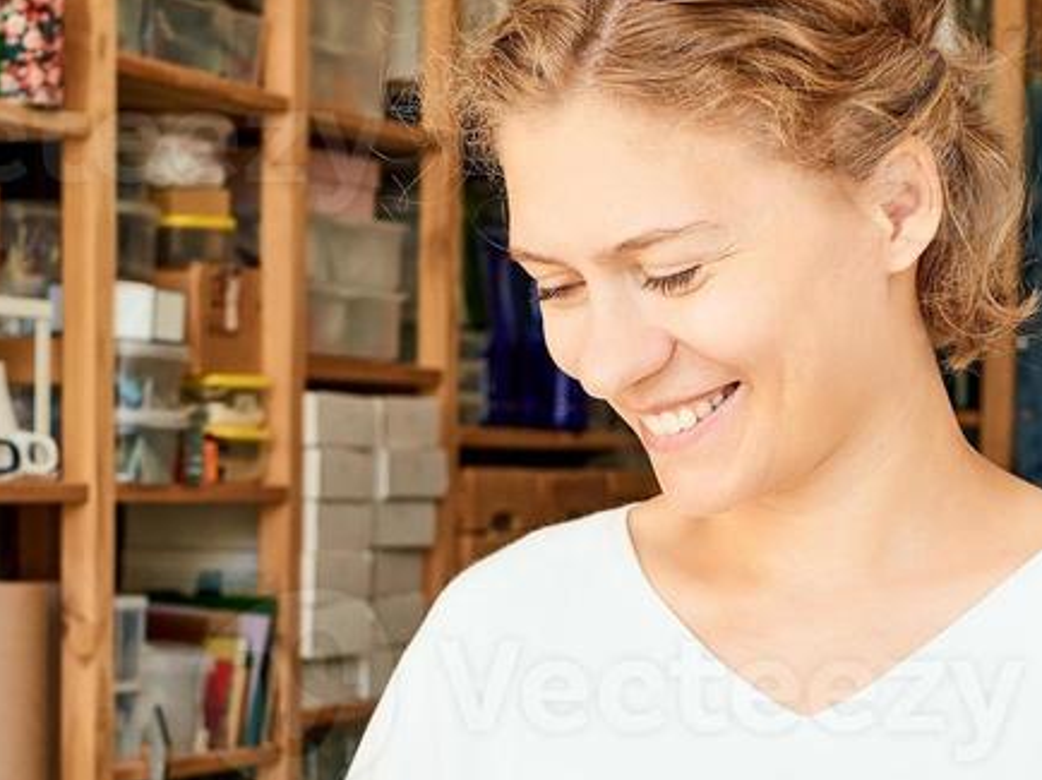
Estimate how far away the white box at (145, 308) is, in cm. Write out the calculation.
Edges: (113, 312), (187, 312)
Actual span ≈ 8.2 cm
Apparent span = 187 - 113 = 74 px
Focal length ≈ 3050 px
Depth = focal length · actual span / apparent span = 3050 · 8.2 / 74 = 338.0 cm
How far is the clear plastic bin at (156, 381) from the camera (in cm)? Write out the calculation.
Edges: (114, 377), (189, 377)
Actual span ≈ 8.4 cm
Apparent span = 189 - 114 = 75 px
Depth = focal length · actual span / apparent span = 3050 · 8.4 / 75 = 341.6 cm
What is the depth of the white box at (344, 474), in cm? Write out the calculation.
Edges: (301, 474), (375, 474)
Actual span ≈ 9.3 cm
Apparent span = 375 - 301 = 74 px
Depth = focal length · actual span / apparent span = 3050 · 9.3 / 74 = 383.3 cm
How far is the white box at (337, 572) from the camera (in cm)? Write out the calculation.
Edges: (300, 572), (372, 572)
Actual span ≈ 9.1 cm
Apparent span = 372 - 300 = 72 px
Depth = focal length · actual span / apparent span = 3050 · 9.1 / 72 = 385.5 cm
